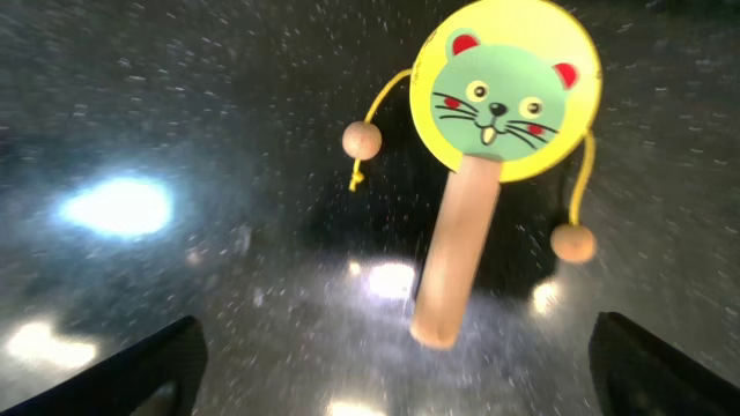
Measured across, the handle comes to 15 mm.
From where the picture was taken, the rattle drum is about 104 mm away.
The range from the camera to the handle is 109 mm.
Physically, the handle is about 58 mm in length.
